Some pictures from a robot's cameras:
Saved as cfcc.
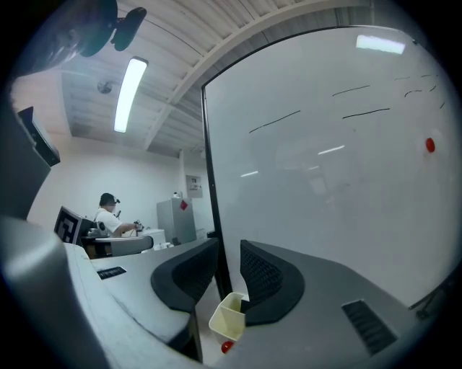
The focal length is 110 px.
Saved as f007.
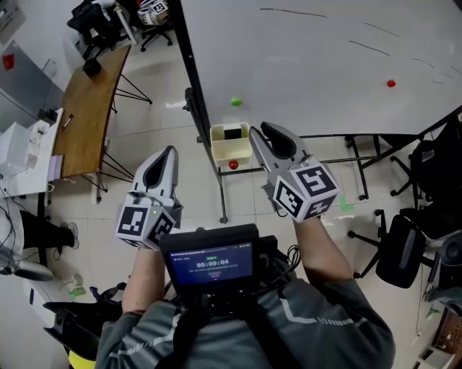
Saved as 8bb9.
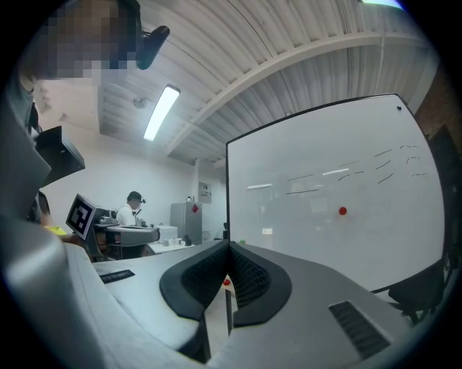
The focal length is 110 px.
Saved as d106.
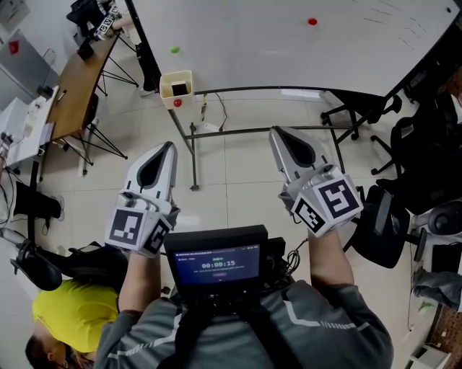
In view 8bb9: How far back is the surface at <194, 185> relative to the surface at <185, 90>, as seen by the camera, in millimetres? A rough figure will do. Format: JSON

{"value_mm": 2063}

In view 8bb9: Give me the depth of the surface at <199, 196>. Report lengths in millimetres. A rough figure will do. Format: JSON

{"value_mm": 3402}

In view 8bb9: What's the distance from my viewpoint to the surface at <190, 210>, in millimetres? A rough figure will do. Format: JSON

{"value_mm": 2559}

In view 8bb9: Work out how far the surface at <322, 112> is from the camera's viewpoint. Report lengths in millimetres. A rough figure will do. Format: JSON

{"value_mm": 457}

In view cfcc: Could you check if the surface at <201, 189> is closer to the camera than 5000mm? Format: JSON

{"value": true}

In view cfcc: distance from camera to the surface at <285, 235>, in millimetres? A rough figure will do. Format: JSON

{"value_mm": 202}

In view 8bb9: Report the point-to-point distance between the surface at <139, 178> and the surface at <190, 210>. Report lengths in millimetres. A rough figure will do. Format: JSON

{"value_mm": 1621}

